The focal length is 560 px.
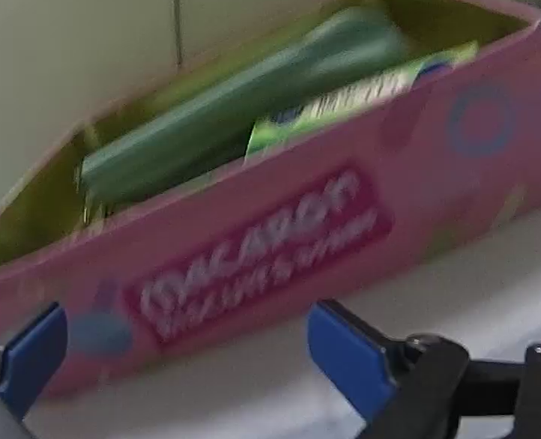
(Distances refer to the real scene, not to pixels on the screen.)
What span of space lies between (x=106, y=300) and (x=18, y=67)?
0.36 meters

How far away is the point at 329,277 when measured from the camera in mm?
219

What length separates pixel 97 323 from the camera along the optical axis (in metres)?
0.22

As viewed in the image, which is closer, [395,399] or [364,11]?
[395,399]

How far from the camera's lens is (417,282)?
0.21 metres

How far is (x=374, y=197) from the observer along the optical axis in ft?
0.67

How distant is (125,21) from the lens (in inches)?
18.56

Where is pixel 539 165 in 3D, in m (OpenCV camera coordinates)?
(0.108, -0.020, 0.204)

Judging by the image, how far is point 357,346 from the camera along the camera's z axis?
0.366 feet

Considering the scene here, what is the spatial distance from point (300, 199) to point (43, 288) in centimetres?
10.9

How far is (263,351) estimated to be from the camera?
0.715 ft

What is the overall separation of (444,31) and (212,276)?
9.06 inches

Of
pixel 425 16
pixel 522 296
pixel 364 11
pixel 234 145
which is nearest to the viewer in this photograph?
pixel 522 296

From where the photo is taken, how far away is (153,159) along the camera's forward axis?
32.0cm

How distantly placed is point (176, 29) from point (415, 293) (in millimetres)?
366

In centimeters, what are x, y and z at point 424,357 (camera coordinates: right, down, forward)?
(2.7, 2.4, 9.4)

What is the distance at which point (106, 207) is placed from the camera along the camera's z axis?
0.35 metres

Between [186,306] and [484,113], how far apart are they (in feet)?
0.45

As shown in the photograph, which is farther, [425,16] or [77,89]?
[77,89]

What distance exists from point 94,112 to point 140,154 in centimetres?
21.4

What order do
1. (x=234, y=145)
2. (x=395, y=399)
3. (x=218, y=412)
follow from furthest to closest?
(x=234, y=145), (x=218, y=412), (x=395, y=399)

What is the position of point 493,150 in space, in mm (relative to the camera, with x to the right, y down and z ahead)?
(86, -25, 200)

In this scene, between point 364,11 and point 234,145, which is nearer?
point 234,145
